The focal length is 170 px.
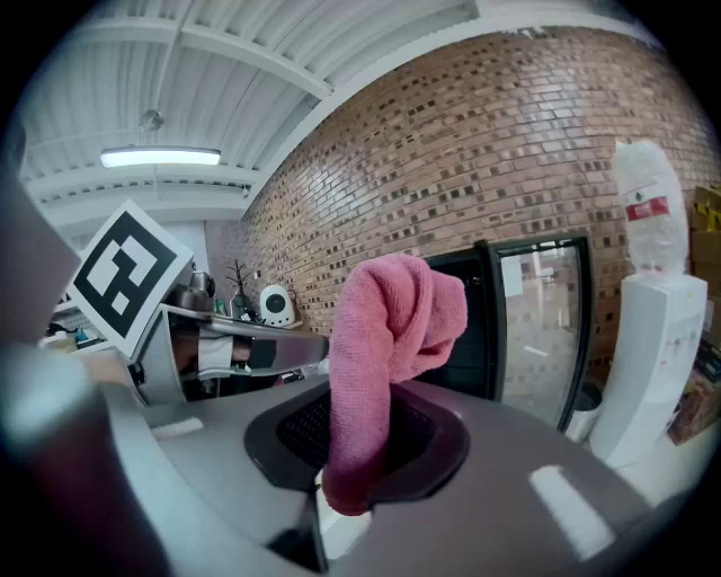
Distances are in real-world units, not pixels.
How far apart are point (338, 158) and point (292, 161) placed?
0.66 m

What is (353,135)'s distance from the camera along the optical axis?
0.96 metres

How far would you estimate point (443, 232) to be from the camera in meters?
0.81

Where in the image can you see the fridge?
(478,328)

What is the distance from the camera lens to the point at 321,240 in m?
1.33

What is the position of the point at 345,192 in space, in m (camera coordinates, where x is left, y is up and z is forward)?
(0.116, 0.695, 1.103)

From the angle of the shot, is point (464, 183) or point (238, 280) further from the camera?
point (238, 280)

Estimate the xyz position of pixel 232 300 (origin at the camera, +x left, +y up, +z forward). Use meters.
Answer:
(1.901, -0.146, 2.158)

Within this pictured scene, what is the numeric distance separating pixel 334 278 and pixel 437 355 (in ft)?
4.14

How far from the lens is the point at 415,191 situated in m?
0.84

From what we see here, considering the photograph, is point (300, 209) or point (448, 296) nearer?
point (448, 296)

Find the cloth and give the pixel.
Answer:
(390, 328)

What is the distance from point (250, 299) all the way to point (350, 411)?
10.360 feet

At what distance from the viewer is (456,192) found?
71.8 centimetres

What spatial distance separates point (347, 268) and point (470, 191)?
0.90 metres

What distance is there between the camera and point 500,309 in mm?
375

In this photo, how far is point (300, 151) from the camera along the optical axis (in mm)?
1293

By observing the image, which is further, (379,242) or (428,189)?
(379,242)

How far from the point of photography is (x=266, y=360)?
0.359 ft
